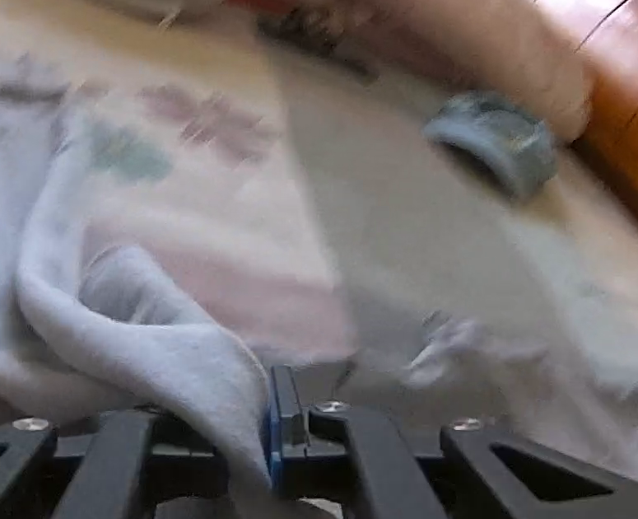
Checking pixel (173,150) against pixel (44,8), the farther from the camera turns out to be pixel (44,8).
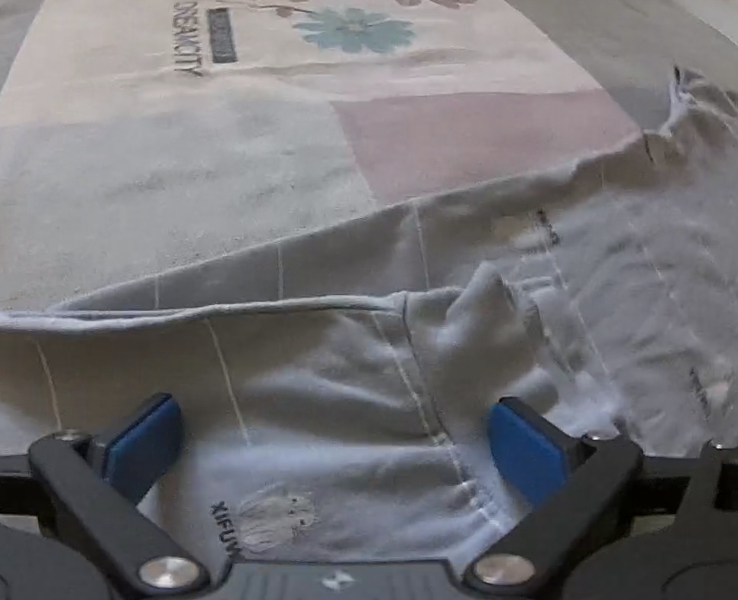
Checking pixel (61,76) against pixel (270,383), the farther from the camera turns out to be pixel (61,76).
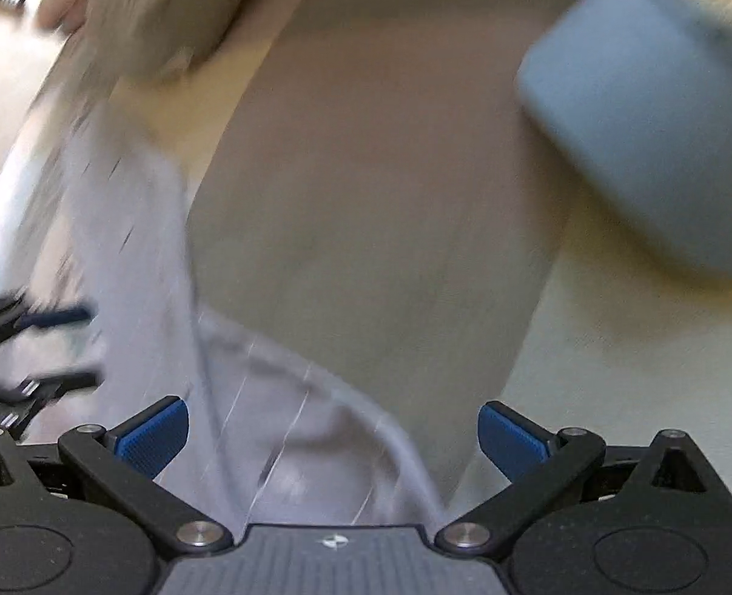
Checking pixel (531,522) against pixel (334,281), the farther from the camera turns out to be pixel (334,281).
